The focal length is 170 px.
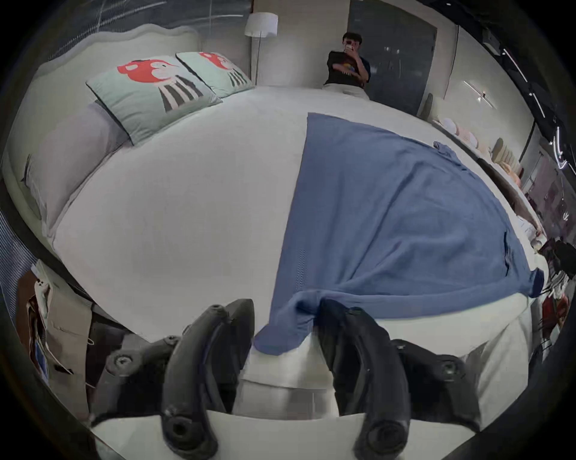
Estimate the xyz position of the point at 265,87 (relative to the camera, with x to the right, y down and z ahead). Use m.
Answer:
(-0.160, -0.979, 0.896)

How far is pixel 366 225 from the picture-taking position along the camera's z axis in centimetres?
17.0

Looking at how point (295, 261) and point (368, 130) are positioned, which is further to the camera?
point (368, 130)

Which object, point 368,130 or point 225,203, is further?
point 368,130

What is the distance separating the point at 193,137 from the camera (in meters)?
0.291

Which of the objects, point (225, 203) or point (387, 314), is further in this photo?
point (225, 203)

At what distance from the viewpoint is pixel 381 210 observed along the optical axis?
182 millimetres

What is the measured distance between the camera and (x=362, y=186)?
8.24 inches

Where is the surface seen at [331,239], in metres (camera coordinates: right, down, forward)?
(0.041, 0.009, 0.160)

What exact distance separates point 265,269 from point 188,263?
72 mm

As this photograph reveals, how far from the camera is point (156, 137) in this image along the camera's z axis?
0.317 m

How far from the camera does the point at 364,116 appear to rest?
1.613 feet

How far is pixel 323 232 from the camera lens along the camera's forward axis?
0.163m

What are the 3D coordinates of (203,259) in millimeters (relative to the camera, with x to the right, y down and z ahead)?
(-76, 27, 140)

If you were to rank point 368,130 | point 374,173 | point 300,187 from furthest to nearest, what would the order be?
point 368,130
point 374,173
point 300,187

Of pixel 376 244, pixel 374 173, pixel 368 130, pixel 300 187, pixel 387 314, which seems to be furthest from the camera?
pixel 368 130

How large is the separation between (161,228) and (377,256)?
228 millimetres

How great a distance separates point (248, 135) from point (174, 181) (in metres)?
0.166

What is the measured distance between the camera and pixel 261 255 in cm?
14.7

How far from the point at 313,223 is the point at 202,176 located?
0.161 m

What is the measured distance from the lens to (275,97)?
0.581 meters

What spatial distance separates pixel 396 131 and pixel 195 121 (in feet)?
2.031

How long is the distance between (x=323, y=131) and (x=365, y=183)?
0.176m
